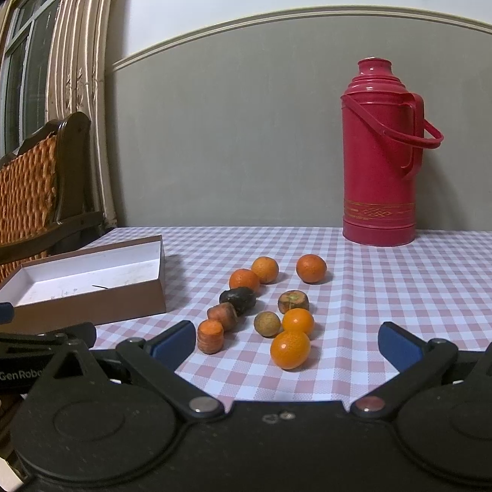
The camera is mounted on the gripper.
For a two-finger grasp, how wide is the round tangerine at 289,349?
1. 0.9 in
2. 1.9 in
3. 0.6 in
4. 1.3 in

4

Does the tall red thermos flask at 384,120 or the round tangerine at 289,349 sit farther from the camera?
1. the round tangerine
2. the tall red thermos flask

2

